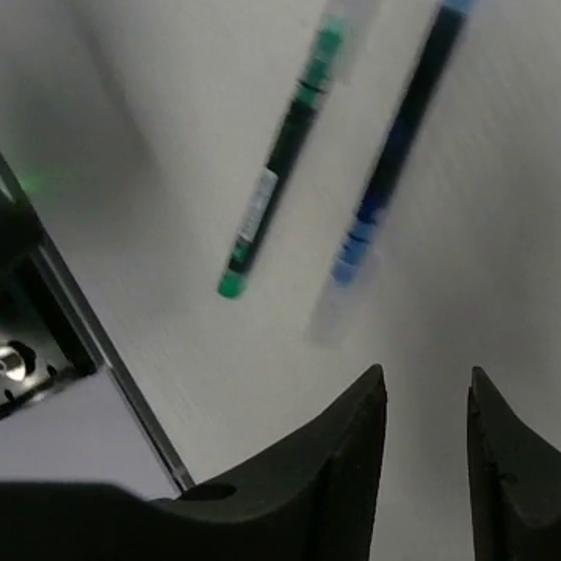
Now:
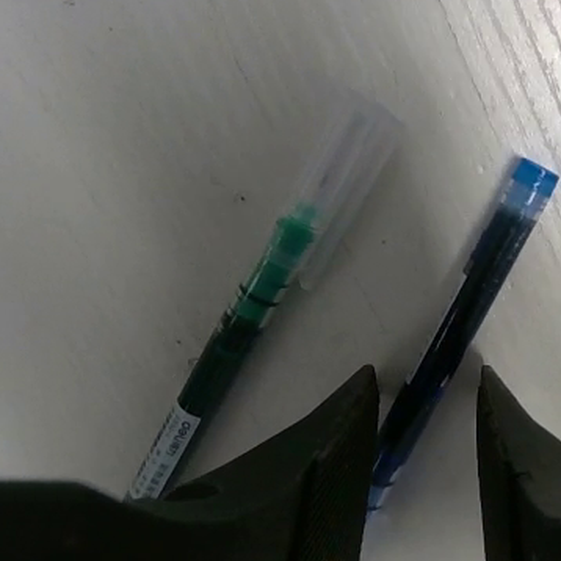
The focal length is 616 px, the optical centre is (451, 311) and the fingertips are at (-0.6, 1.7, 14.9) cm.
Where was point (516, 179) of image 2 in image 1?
out of view
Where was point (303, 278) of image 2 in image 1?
[338, 73]
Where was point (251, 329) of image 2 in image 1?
[307, 109]
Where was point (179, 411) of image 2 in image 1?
[265, 169]
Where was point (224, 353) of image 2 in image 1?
[292, 127]
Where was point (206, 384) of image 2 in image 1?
[281, 153]
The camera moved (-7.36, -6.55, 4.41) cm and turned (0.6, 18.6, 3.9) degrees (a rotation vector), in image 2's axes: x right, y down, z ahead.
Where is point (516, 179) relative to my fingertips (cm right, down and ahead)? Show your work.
Same point in image 1: out of view, so can't triangulate
Depth ≈ 13.1 cm
Right of the camera = (x - centre x) · depth / focal length = (516 - 451) · 13.1 / 616 = 1.4 cm
Down from the camera = (y - centre y) · depth / focal length = (179 - 311) · 13.1 / 616 = -2.8 cm
Offset = (right, down, depth) - fingertips = (1.4, -2.8, 13.1) - (-0.6, 1.7, 14.9) = (2.0, -4.5, -1.8) cm
Would the fingertips close on that exact spot? no
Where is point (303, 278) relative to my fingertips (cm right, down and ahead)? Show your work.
Same point in image 1: (338, 73)
Lens distortion: small
With the camera's turn undone = (338, 73) rotated by (-0.6, -18.6, -3.9) degrees = (92, 67)
Shift in x = 92 - 303 = -211 px
Pixels from centre = 92 - 451 = -359 px
Depth = (focal length · move right - pixels from centre · move ahead) / shift = (616 · (-7.36) - (-359) · 4.41) / (-211) = (-4533.76 - (-1583.19)) / (-211) = -2950.57 / (-211) = 14.0 cm
Right of the camera = (x - centre x) · depth / focal length = (303 - 451) · 14.0 / 616 = -3.4 cm
Down from the camera = (y - centre y) · depth / focal length = (278 - 311) · 14.0 / 616 = -0.8 cm
Offset = (right, down, depth) - fingertips = (-3.4, -0.8, 14.0) - (-0.6, 1.7, 14.9) = (-2.8, -2.5, -0.9) cm
Would the fingertips close on that exact spot? no
